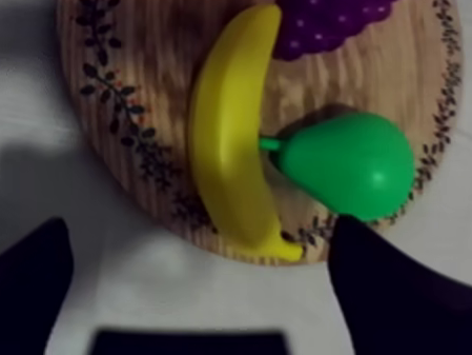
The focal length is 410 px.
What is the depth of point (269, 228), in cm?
21.0
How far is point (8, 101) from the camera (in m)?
0.189
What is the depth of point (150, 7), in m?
0.203
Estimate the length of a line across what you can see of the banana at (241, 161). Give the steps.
Physical size ≈ 12.2 cm
Opposite edges: (229, 23), (250, 255)
Size in the image = √((250 - 229)² + (255 - 23)²) = 233 px
